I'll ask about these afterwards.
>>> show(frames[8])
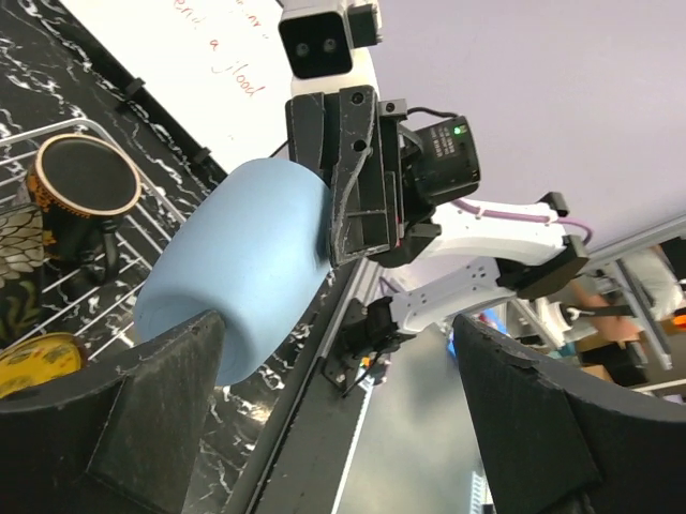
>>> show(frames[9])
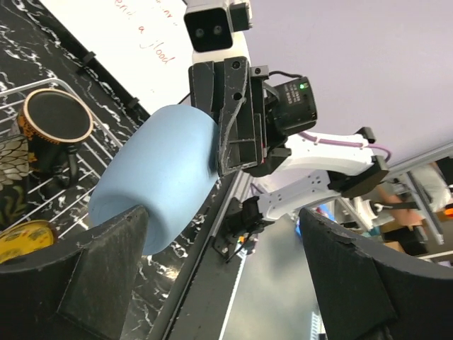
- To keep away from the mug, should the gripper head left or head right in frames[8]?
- Right
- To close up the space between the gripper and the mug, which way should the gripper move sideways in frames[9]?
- Left
